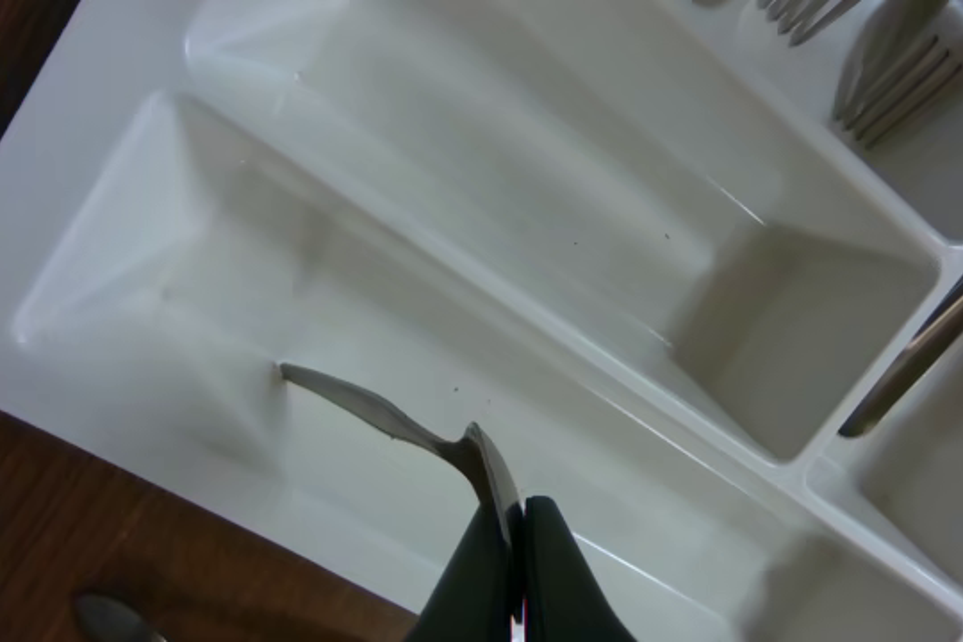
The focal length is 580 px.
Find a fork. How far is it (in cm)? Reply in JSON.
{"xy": [946, 54], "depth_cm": 19.1}
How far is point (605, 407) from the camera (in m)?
0.214
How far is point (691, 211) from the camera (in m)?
0.198
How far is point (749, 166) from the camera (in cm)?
18.4
